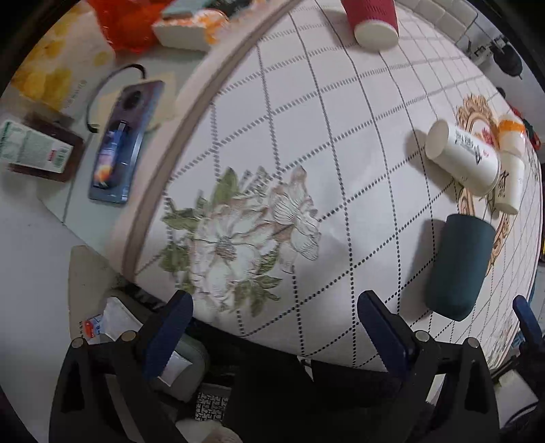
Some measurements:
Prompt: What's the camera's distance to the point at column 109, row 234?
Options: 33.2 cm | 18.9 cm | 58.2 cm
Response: 18.9 cm

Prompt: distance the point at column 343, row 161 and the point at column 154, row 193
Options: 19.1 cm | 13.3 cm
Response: 19.1 cm

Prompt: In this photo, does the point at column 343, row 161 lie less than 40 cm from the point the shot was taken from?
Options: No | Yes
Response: Yes

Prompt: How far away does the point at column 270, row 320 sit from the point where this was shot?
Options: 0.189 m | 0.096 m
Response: 0.189 m

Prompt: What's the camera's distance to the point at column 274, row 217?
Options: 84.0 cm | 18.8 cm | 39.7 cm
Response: 18.8 cm

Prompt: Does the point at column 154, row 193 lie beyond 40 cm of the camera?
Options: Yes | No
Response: No

